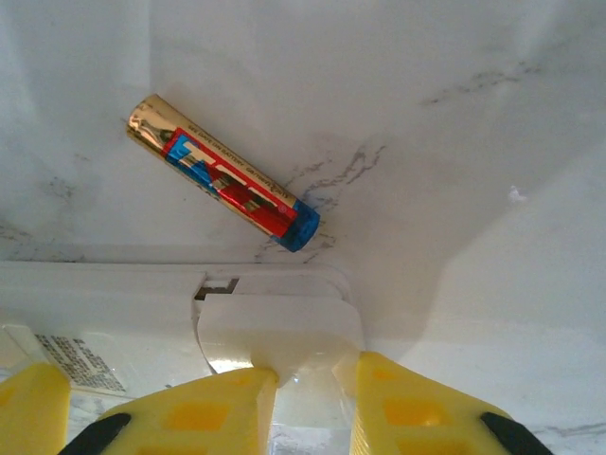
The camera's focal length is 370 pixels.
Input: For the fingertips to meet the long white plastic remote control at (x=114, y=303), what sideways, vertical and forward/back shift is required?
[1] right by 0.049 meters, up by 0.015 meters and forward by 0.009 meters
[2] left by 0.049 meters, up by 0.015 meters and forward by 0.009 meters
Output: [2] left by 0.049 meters, up by 0.015 meters and forward by 0.009 meters
